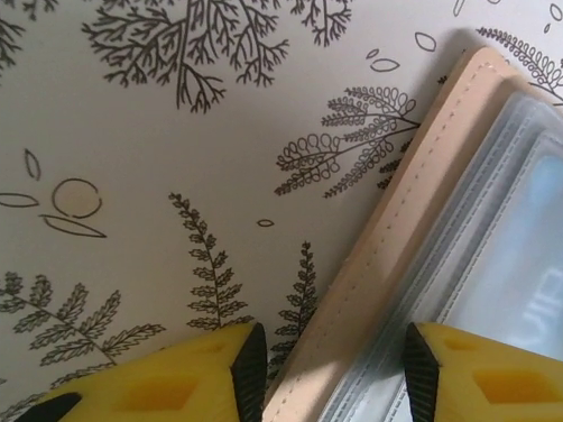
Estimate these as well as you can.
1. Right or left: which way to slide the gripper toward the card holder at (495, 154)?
right
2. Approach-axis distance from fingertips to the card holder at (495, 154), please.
approximately 0.7 in
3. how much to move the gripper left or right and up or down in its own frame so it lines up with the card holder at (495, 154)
right 1.3 in, up 1.4 in
